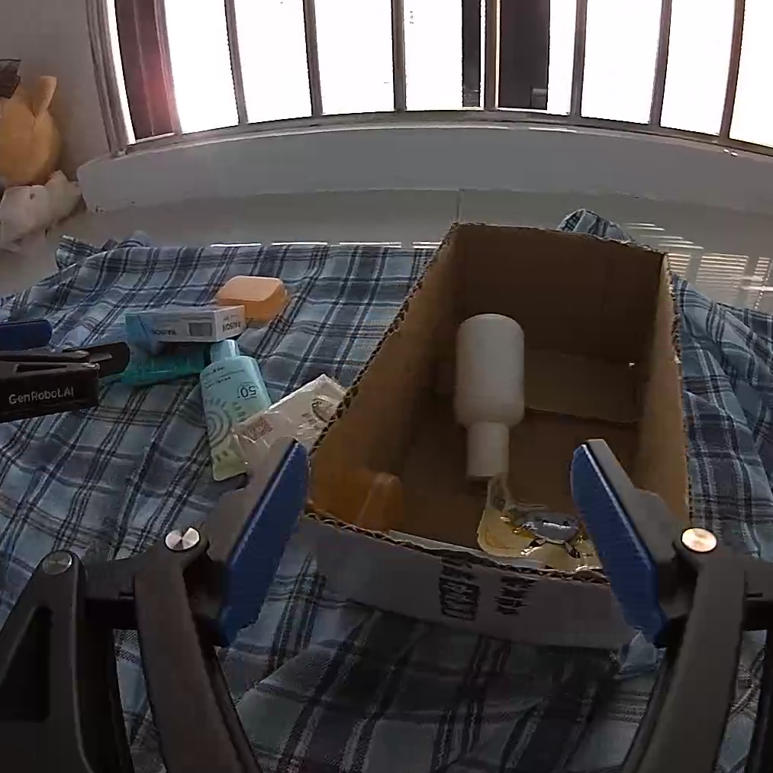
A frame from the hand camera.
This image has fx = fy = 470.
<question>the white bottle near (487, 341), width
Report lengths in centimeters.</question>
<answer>3.7 cm</answer>
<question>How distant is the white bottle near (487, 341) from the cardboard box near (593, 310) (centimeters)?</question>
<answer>8.3 cm</answer>
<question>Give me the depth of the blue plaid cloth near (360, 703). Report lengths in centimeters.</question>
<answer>14.8 cm</answer>
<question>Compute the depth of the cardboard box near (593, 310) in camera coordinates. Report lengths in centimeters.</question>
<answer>29.4 cm</answer>
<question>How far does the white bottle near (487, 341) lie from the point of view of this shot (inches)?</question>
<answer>10.2 in</answer>
